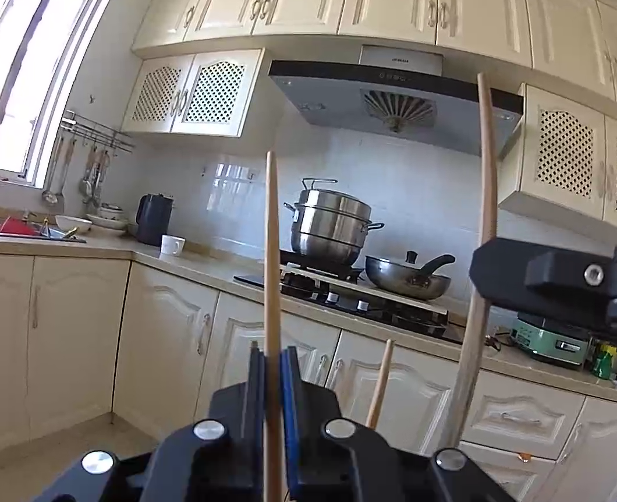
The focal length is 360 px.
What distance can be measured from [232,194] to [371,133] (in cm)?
76.4

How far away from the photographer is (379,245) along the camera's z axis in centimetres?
156.4

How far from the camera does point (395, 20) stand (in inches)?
44.92

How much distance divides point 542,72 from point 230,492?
1.457m

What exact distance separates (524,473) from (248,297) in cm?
106.9

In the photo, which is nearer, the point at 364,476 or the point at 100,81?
the point at 364,476

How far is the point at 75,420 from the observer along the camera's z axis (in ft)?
3.425

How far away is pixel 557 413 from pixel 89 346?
62.12 inches

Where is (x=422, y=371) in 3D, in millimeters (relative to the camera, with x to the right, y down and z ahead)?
(323, 328, 924)

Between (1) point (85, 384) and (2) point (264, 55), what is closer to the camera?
(1) point (85, 384)

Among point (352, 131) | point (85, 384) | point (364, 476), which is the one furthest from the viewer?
point (352, 131)

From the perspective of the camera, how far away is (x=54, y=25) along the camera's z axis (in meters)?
1.165

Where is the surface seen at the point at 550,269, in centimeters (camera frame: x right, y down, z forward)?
(5.6, 0.3, 6.9)

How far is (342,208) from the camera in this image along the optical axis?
1.255 metres

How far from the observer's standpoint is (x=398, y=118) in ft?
4.377

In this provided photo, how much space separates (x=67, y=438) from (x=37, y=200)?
1039 mm

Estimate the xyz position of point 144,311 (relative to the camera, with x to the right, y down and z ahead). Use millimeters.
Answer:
(-597, 221, 1200)

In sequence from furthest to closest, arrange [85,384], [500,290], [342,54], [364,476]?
[342,54], [85,384], [500,290], [364,476]

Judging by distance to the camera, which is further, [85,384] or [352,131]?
[352,131]

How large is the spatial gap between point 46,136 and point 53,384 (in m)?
1.129

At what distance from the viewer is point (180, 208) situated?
1.893 metres

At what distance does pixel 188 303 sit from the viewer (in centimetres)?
114.6

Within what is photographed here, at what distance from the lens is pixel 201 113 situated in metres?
1.510
